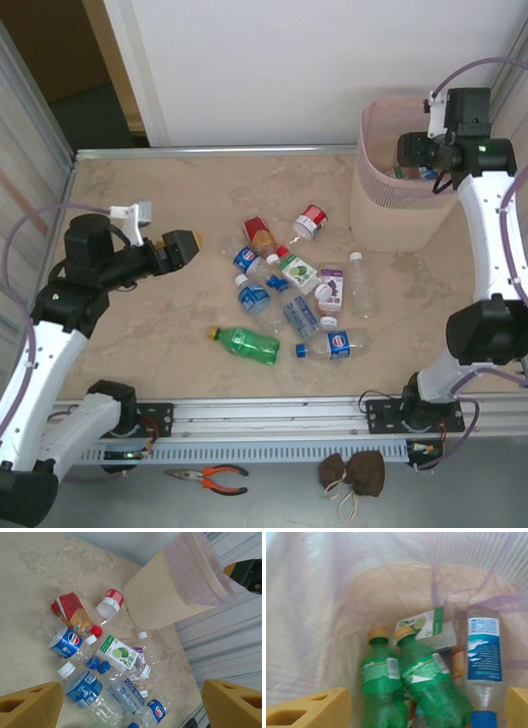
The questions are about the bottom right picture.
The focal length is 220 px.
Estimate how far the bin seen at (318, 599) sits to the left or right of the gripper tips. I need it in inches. Left by 3.9 inches.
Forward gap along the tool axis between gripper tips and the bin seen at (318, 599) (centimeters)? About 11.2 centimeters.
